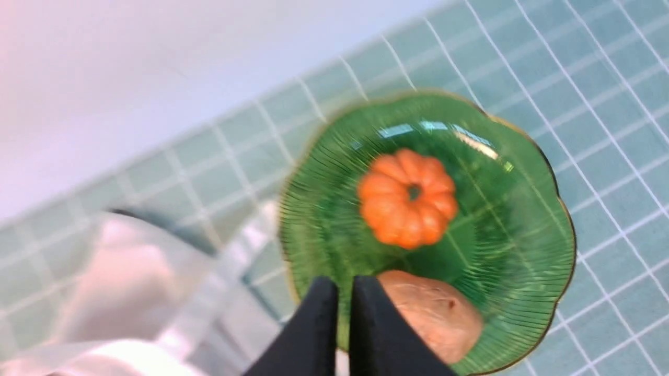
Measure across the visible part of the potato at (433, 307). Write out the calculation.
True size ≈ 7.9 cm
Edges: (400, 270), (470, 348)
Size in pixels = √((470 - 400)² + (348 - 270)²) = 105 px
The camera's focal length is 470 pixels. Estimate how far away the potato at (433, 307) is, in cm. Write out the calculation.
Distance = focal length × true size / size in pixels = 470 × 7.9 / 105 = 35.4 cm
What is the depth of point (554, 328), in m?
0.420
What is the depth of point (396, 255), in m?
0.432
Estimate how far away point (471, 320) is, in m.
0.367
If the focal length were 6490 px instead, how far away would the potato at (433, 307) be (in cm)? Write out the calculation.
Distance = focal length × true size / size in pixels = 6490 × 7.9 / 105 = 488.3 cm
